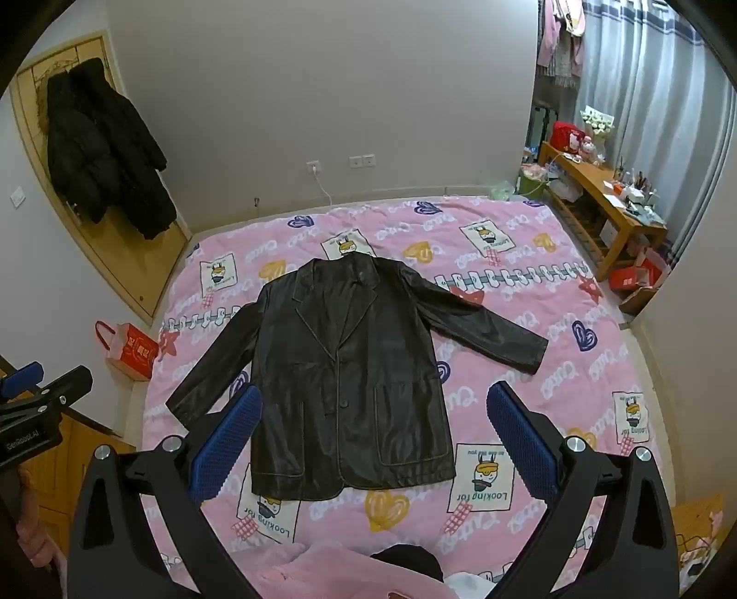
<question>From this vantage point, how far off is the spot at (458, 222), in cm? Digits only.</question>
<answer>114.5</answer>
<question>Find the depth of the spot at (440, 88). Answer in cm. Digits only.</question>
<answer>142.4</answer>
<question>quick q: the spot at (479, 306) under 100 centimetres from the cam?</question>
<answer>yes</answer>
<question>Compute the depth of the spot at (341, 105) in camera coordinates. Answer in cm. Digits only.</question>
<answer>150.9</answer>
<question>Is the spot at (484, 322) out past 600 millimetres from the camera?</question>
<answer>yes</answer>
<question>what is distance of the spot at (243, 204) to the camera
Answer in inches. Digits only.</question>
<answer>82.4</answer>
